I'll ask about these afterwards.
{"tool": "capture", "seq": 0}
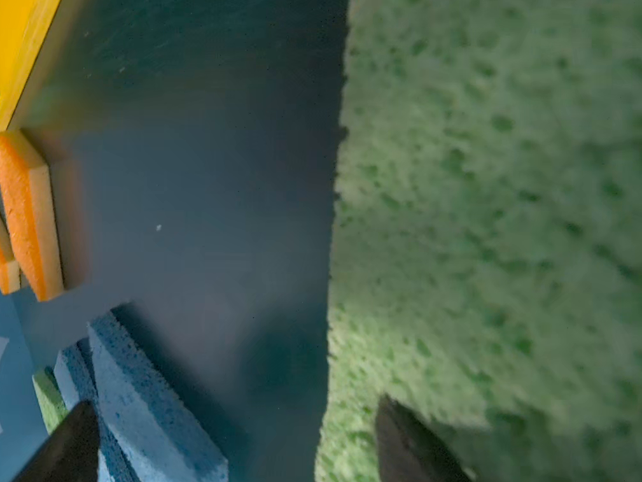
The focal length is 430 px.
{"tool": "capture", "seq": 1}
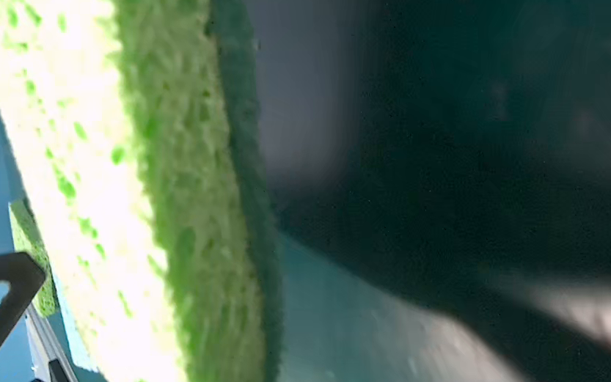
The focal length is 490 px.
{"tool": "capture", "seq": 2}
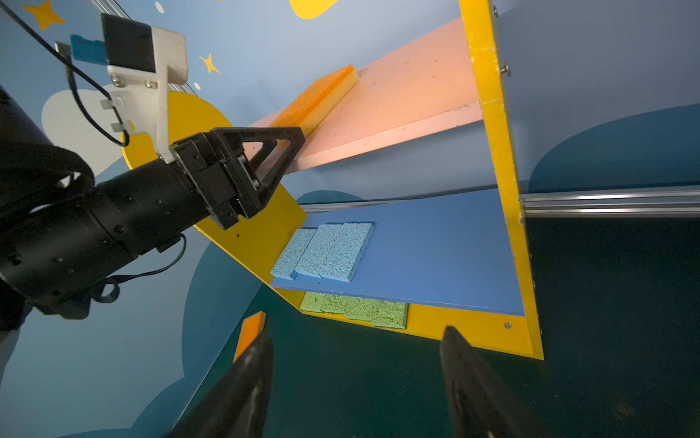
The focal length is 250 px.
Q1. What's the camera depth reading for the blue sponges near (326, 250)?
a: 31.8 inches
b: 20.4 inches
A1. b

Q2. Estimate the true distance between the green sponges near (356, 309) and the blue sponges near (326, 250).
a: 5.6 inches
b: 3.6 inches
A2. a

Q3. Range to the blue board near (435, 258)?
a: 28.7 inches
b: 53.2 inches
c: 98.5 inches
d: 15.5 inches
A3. d

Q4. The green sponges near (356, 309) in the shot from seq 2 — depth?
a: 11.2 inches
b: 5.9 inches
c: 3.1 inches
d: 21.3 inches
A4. d

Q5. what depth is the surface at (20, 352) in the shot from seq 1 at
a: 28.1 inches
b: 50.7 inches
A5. a

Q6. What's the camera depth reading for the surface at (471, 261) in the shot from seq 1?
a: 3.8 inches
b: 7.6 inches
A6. a

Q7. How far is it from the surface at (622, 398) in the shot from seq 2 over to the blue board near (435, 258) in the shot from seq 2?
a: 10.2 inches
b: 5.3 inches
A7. a

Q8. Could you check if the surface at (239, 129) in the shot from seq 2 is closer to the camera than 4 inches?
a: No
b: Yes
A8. a

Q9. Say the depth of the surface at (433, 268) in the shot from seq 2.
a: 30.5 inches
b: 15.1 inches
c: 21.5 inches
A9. b

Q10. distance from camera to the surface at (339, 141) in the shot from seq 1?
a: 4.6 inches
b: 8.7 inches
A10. a

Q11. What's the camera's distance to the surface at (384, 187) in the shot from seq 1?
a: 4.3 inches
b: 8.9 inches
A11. a

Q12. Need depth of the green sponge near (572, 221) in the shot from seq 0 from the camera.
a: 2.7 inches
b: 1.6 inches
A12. a

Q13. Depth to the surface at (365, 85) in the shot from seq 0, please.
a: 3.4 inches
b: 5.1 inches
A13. a

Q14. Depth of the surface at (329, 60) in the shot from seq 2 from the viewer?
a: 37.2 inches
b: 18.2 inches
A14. b

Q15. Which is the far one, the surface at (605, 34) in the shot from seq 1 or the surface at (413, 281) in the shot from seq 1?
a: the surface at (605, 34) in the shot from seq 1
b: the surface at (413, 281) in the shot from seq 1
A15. b

